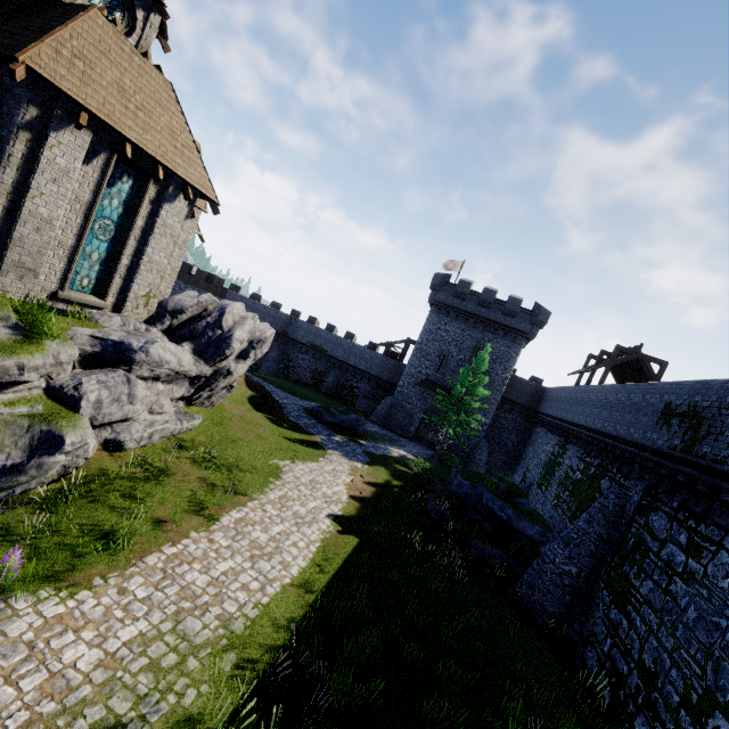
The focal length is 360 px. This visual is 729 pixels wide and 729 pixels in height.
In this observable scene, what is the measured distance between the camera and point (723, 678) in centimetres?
740

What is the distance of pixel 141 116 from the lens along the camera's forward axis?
39.8 ft

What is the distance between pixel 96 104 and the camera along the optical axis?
10.5 metres

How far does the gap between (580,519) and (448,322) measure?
25370mm

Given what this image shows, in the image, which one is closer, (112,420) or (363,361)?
(112,420)

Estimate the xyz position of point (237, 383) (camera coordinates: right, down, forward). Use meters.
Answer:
(-8.42, 1.25, 24.16)

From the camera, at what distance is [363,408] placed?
41.0m

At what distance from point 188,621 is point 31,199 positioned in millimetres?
11713

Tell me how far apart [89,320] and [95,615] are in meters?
9.01

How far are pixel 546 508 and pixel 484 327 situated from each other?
62.1ft

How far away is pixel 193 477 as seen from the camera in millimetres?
12852

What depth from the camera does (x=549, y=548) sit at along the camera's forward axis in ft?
49.4

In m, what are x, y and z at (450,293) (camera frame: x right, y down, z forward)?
(8.83, -7.31, 37.41)

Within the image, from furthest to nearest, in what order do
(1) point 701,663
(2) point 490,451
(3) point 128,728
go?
1. (2) point 490,451
2. (1) point 701,663
3. (3) point 128,728

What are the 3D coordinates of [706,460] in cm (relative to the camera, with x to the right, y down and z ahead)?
(919, 258, 979)

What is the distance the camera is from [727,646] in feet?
25.0

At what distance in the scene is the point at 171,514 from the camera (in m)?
10.8

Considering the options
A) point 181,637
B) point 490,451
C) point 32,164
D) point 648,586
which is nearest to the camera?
point 181,637

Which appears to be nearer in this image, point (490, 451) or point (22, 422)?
point (22, 422)

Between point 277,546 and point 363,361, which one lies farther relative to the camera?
point 363,361

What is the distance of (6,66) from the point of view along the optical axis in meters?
9.68

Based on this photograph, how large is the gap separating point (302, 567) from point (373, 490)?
29.4 ft

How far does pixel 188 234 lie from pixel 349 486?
50.3ft
